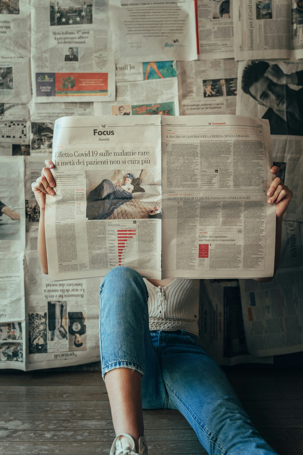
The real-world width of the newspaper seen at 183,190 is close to 64.9 centimeters.
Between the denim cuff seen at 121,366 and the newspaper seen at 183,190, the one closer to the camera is the denim cuff.
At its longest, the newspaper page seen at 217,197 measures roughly 48.5 centimeters.
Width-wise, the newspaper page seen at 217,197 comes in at 30.9 centimeters.
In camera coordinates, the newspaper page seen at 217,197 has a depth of 114.8 centimeters.
